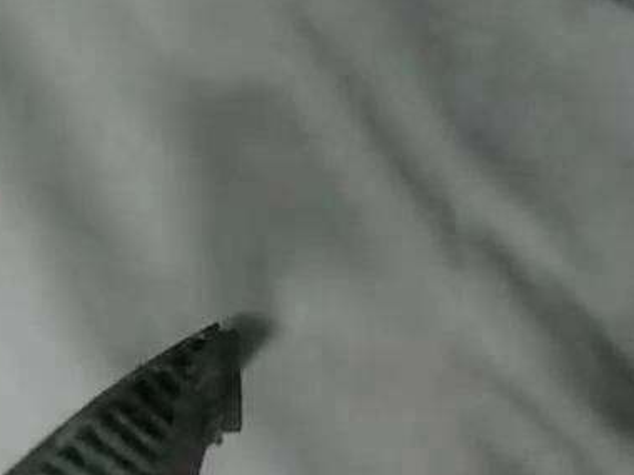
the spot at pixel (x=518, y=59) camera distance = 12 cm.
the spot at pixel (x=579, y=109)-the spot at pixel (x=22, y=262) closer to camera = The spot at pixel (x=579, y=109).
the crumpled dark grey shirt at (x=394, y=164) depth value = 13 cm.
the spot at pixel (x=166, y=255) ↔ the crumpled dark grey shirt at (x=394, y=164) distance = 5 cm.
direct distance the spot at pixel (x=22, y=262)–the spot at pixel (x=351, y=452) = 7 cm.
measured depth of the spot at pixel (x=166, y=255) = 14 cm.
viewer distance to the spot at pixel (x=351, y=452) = 15 cm.
